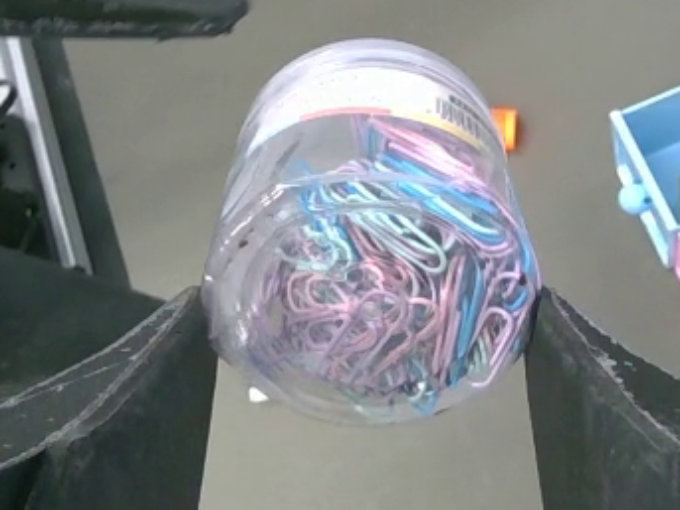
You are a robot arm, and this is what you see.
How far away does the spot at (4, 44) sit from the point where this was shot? 0.673 metres
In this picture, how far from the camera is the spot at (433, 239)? 0.124 metres
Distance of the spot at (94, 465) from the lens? 0.082 metres
